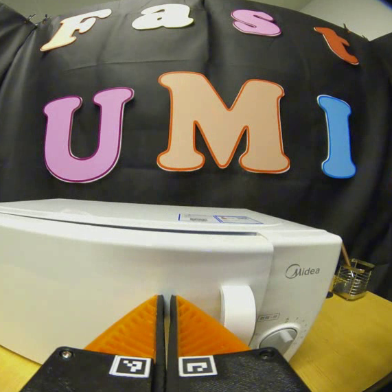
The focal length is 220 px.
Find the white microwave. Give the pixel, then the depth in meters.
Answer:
(113, 271), 0.131 meters

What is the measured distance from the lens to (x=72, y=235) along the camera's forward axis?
0.426 ft

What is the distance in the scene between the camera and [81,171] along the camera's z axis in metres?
0.502

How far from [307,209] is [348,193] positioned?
170mm

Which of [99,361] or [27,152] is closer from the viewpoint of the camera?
[99,361]

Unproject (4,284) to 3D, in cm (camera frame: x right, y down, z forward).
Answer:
(-16.7, 9.1, 12.4)

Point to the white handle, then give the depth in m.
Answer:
(236, 305), 0.123 m

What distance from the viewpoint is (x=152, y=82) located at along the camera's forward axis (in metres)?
0.486

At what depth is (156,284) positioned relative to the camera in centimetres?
13.4

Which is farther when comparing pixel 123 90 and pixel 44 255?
pixel 123 90

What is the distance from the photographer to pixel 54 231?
0.129 meters

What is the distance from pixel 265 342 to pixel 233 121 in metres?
0.489

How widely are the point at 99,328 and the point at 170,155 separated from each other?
42.1 cm

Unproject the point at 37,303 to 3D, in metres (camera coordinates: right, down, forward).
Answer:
(-0.128, 0.103, 0.127)

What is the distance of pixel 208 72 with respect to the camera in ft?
1.632

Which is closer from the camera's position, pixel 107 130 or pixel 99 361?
pixel 99 361

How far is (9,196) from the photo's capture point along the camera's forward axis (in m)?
0.517

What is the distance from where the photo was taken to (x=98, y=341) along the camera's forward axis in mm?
76

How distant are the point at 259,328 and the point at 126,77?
64.2cm
